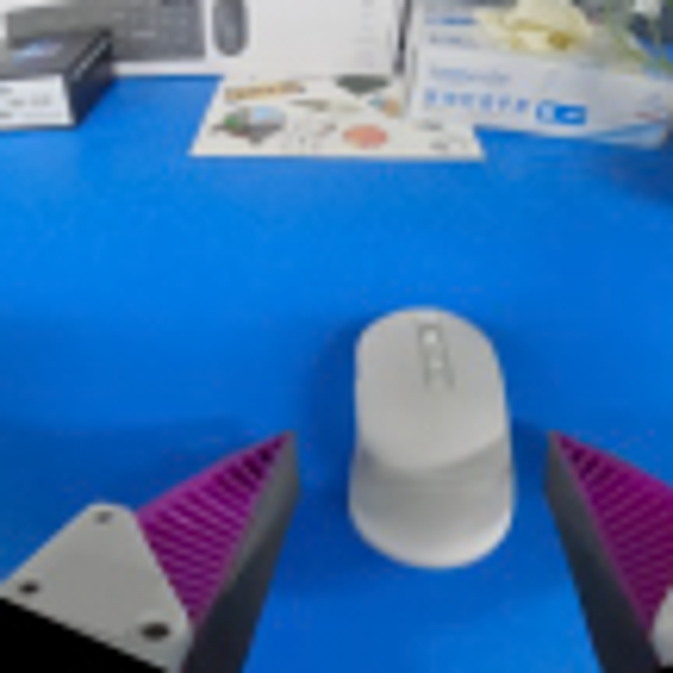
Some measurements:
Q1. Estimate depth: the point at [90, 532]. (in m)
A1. around 0.101 m

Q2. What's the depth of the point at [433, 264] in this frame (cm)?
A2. around 29.7 cm

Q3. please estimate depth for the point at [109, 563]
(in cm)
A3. around 9.3 cm

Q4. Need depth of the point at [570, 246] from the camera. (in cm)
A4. around 30.7 cm

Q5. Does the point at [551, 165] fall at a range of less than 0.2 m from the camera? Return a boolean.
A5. false

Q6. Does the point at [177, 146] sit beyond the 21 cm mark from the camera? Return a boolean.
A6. true

